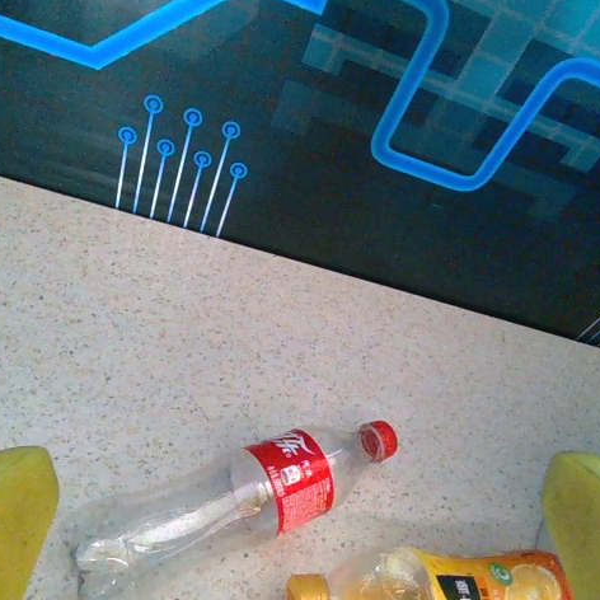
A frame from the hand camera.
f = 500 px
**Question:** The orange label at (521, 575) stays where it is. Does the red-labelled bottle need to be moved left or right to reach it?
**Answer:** Right

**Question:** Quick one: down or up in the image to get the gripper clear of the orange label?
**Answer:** Up

